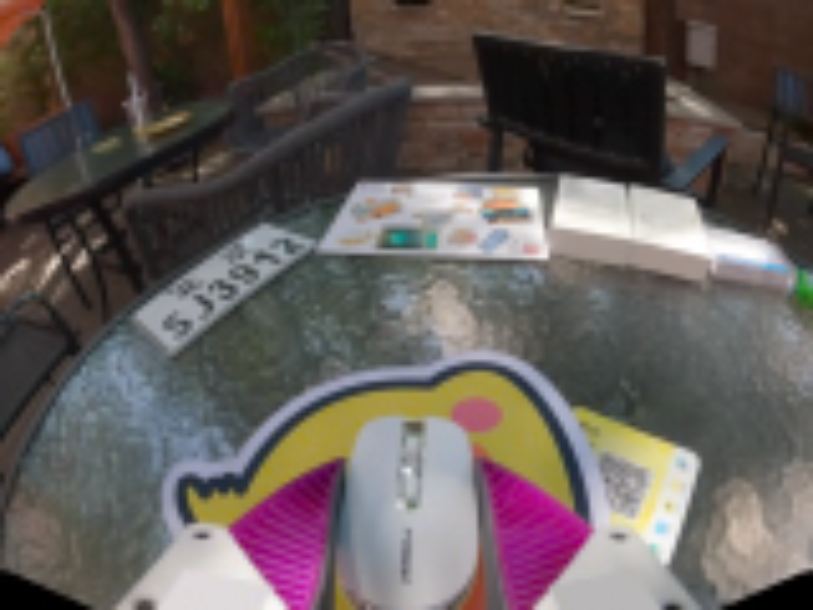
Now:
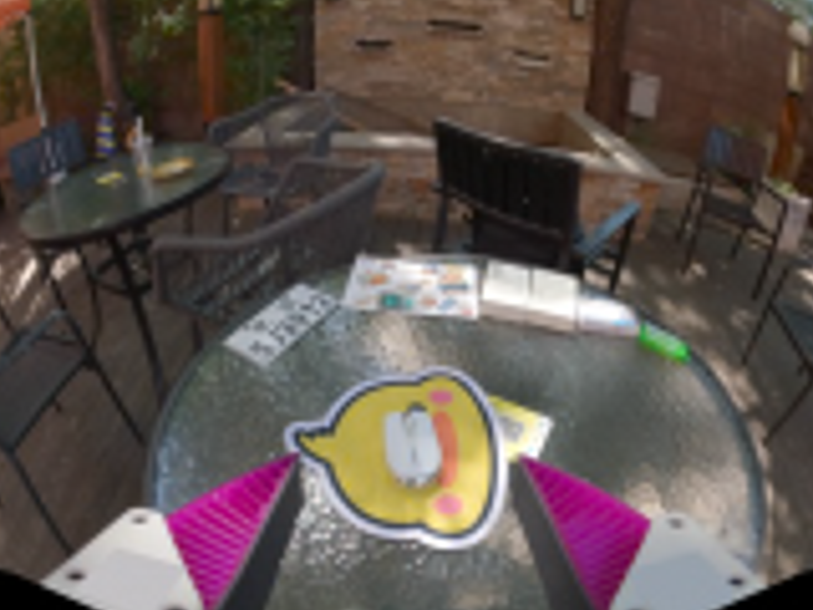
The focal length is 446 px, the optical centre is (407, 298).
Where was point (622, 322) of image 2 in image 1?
[772, 266]
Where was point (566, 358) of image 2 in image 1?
[701, 328]
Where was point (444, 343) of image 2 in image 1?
[489, 304]
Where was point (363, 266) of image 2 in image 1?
[363, 193]
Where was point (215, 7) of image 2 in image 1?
out of view
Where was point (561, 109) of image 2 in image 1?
hidden
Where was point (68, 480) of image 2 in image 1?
hidden
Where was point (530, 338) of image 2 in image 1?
[640, 292]
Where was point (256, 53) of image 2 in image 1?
[287, 19]
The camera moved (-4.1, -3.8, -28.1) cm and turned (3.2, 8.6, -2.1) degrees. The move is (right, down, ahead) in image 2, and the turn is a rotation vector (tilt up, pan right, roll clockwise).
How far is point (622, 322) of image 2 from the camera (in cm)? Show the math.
In image 1: (772, 266)
Lens distortion: too large to triangulate
Estimated depth: about 64.9 cm
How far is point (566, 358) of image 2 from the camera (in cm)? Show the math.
In image 1: (701, 328)
Lens distortion: too large to triangulate
Estimated depth: about 60.2 cm
